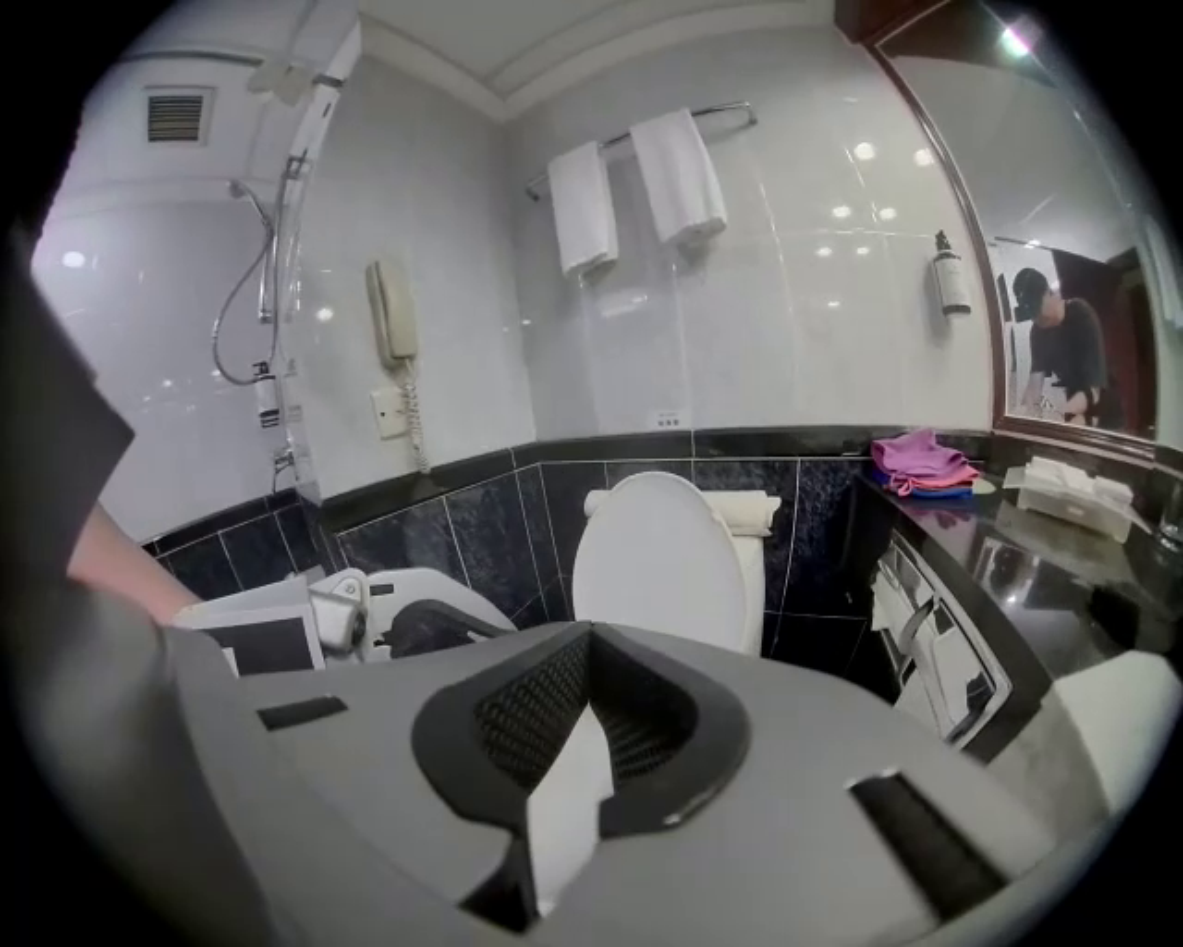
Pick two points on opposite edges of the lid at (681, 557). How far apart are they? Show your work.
Physical size ≈ 29.3 cm
Edges: (583, 538), (739, 569)
Apparent size = √((739 − 583)² + (569 − 538)²) = 159 px
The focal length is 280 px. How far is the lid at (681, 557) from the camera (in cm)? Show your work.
Depth = focal length × physical size / apparent size = 280 × 29.3 / 159 = 51.6 cm
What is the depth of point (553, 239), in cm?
61.2
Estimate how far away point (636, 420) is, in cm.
65.8
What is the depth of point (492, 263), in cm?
62.9
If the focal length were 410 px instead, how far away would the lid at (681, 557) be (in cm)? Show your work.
Depth = focal length × physical size / apparent size = 410 × 29.3 / 159 = 75.6 cm
